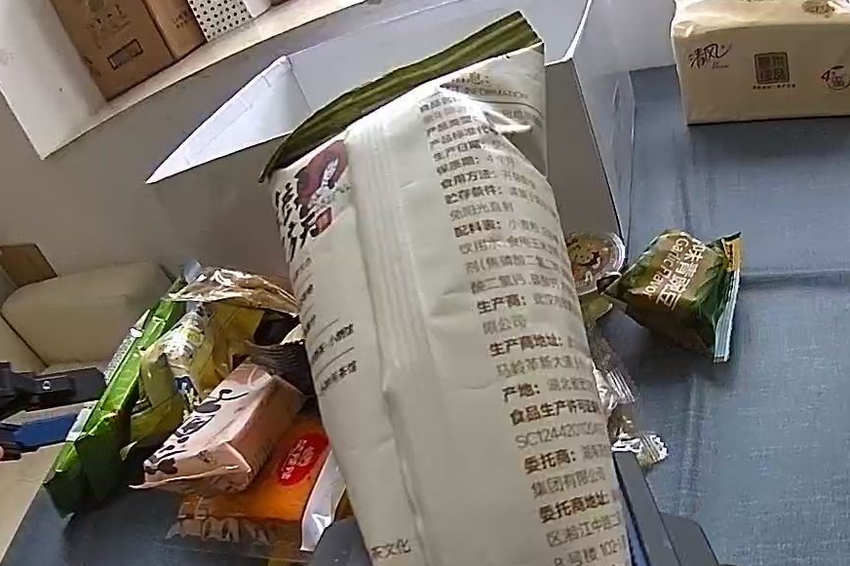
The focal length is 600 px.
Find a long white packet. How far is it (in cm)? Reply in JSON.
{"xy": [422, 229], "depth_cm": 10.2}
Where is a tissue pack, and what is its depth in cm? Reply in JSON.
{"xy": [763, 35], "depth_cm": 33.6}
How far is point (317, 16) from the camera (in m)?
0.549
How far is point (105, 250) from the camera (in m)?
0.911
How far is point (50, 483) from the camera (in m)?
0.265
